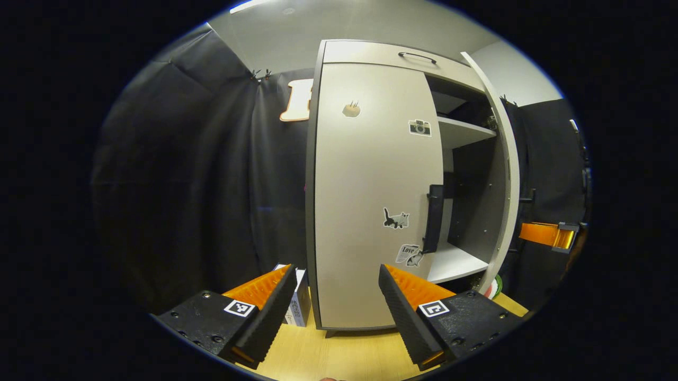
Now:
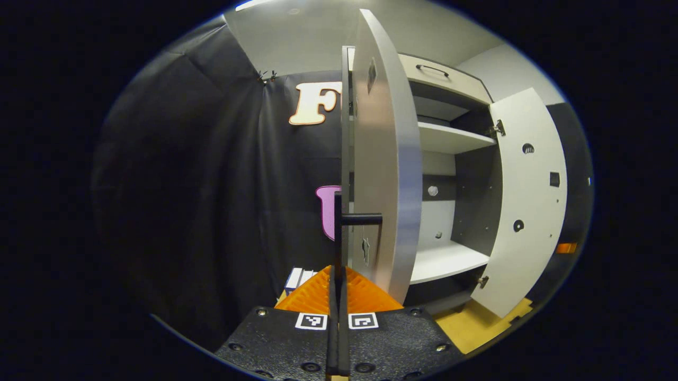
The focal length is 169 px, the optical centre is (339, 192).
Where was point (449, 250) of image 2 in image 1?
[443, 253]
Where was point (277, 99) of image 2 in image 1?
[270, 96]
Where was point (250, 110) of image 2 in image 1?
[243, 108]
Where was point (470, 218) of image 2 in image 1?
[468, 219]
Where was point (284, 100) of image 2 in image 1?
[277, 97]
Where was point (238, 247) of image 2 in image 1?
[227, 241]
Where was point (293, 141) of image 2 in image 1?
[284, 137]
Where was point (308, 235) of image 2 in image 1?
[298, 231]
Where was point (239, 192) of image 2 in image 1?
[230, 188]
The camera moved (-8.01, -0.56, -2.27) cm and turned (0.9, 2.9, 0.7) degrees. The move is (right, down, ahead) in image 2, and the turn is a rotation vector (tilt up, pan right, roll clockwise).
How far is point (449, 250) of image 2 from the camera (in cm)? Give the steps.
Match in image 1: (443, 253)
Lens distortion: too large to triangulate
Depth by eye ≈ 51.7 cm
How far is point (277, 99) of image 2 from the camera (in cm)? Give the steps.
Match in image 1: (270, 96)
Lens distortion: too large to triangulate
Depth by eye ≈ 72.1 cm
